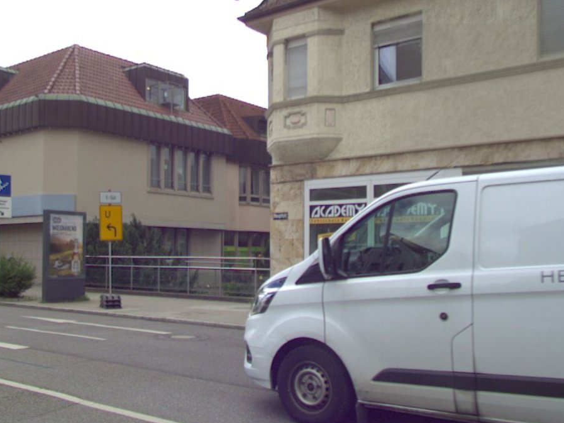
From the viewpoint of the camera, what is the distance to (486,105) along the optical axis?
42.0ft

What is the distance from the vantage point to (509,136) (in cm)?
1259

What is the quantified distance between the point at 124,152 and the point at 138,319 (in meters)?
17.0

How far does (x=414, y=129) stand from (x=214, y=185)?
866 inches

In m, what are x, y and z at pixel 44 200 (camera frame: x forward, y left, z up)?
(26.60, 10.45, 0.51)

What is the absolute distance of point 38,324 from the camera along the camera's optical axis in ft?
41.6

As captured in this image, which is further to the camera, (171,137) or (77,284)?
(171,137)

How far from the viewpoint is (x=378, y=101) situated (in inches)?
563

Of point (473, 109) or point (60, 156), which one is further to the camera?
point (60, 156)

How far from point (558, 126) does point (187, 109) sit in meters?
24.8

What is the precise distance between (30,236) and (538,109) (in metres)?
23.4

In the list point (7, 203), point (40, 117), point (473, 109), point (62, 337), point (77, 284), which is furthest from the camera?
point (40, 117)

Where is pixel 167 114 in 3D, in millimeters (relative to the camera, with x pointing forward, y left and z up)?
(32506, 6035, 4914)

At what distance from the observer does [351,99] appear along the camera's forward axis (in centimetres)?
1468

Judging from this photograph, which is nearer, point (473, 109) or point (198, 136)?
point (473, 109)

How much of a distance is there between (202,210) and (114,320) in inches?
785

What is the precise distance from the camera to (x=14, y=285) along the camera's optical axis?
1763cm

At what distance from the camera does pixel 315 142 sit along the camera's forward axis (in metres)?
14.7

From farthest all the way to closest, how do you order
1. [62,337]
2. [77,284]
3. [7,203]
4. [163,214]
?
[163,214], [7,203], [77,284], [62,337]

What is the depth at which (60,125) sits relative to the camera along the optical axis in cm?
2671

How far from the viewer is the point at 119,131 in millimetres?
28805

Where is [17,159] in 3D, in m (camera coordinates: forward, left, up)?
(27.91, 12.26, 2.33)

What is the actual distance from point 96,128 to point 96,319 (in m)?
15.0
